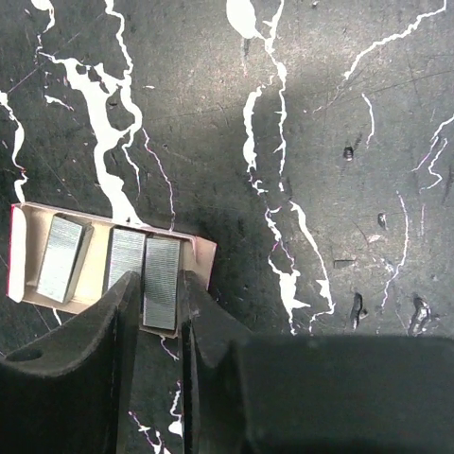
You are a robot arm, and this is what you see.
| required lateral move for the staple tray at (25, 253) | left |
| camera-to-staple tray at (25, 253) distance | 0.16 metres |
